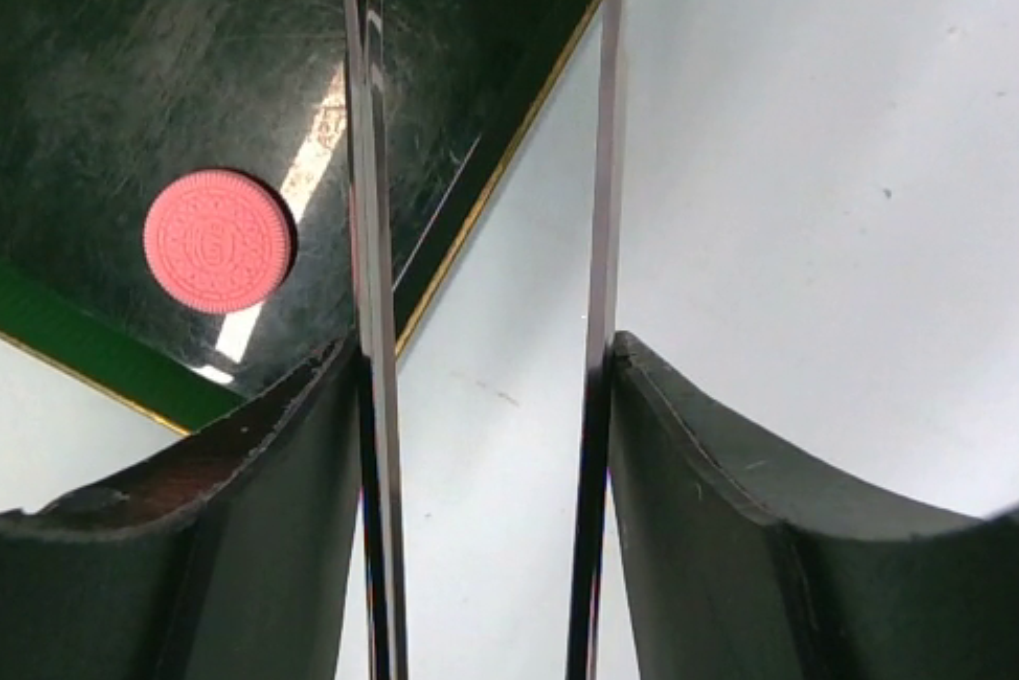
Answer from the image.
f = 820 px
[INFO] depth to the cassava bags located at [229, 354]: Not visible.
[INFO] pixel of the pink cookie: [220, 243]
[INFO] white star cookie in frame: False.
